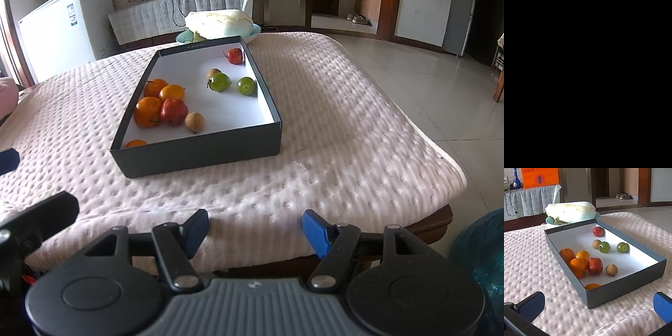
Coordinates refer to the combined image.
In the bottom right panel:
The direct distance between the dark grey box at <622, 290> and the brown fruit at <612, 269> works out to 6.0cm.
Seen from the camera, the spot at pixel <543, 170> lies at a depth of 163.5cm.
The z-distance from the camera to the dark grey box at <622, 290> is 28.3cm.
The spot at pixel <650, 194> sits 262.2cm from the camera.
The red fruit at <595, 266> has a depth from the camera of 33.3cm.
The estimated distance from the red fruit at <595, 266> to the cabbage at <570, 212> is 31.5cm.
